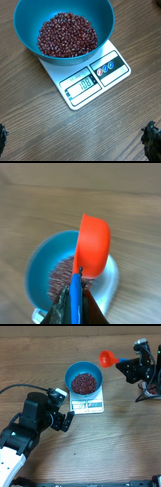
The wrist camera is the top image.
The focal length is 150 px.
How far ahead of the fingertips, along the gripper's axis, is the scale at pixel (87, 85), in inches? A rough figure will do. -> 7
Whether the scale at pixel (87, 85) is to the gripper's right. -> Yes.
